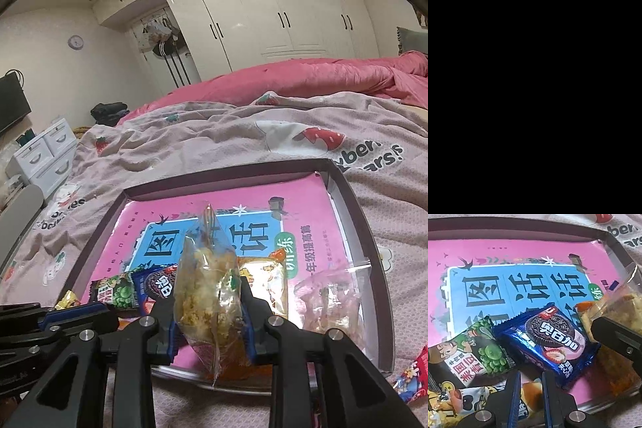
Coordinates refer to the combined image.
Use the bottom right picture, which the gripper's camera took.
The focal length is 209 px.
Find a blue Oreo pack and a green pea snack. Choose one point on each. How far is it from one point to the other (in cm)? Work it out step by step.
Blue Oreo pack: pixel (548, 344), depth: about 15.6 cm
Green pea snack: pixel (468, 357), depth: about 13.9 cm
Gap across the image: about 5.7 cm
Depth gap = 15.6 - 13.9 = 1.7 cm
Distance = sqrt(gap across the image^2 + depth gap^2) = sqrt(5.7^2 + 1.7^2) = 5.9 cm
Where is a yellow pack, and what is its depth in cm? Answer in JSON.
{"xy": [430, 404], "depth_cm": 9.8}
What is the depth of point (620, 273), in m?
0.28
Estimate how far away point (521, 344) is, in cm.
15.2
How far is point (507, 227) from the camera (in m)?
0.24
